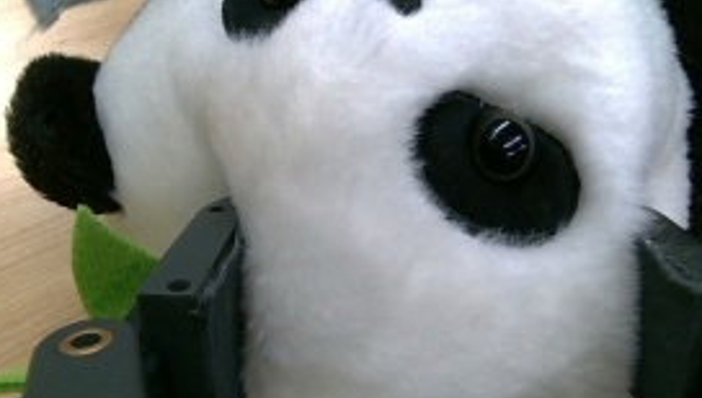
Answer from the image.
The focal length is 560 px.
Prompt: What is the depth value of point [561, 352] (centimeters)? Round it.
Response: 8 centimeters

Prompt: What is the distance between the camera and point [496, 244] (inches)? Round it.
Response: 3 inches

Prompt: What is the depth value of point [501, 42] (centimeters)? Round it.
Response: 9 centimeters

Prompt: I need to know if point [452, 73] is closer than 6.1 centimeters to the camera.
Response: no

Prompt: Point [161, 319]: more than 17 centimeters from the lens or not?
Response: no

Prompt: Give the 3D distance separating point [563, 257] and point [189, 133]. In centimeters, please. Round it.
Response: 7 centimeters

